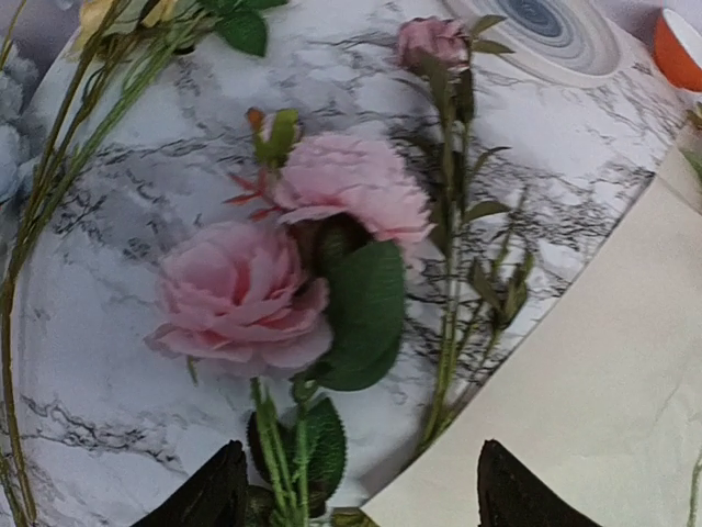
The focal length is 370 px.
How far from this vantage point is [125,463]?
5.65 inches

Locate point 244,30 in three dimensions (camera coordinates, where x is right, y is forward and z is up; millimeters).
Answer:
(-71, 190, 150)

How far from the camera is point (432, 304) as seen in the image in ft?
0.611

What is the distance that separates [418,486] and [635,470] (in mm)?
167

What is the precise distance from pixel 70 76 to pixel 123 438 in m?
0.243

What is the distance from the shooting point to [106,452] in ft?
0.469

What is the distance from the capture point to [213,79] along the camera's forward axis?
198 millimetres

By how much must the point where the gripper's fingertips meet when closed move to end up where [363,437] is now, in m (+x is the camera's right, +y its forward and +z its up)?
(0.002, 0.073, -0.027)

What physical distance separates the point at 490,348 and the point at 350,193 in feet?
0.371

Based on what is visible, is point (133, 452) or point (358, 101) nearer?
point (133, 452)

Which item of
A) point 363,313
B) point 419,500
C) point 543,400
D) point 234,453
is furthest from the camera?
point 543,400

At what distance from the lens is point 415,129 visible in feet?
0.687

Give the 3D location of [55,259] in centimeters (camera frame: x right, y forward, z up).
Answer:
(-16.9, 15.9, 0.6)

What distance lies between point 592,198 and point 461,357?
0.153 m

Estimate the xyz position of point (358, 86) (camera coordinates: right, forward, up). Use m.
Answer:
(0.000, 0.211, 0.115)

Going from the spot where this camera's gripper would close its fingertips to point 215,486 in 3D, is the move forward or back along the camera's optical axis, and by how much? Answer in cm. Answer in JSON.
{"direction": "back", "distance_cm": 2.1}

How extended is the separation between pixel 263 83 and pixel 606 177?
0.819 feet

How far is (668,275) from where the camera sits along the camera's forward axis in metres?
0.222

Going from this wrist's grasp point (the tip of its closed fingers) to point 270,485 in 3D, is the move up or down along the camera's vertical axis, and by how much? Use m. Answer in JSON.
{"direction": "down", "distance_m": 0.045}

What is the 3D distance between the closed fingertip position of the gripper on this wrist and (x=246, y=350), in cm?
5.2

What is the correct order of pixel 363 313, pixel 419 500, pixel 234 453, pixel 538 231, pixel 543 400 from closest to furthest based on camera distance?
pixel 234 453
pixel 363 313
pixel 419 500
pixel 543 400
pixel 538 231

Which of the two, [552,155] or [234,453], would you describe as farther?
[552,155]

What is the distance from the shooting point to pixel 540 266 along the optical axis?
0.202 metres

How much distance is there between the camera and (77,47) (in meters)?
0.163

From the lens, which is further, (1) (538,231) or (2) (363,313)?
(1) (538,231)

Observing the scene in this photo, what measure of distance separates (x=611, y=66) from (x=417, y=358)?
30.2 cm

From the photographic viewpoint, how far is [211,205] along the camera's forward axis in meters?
0.180
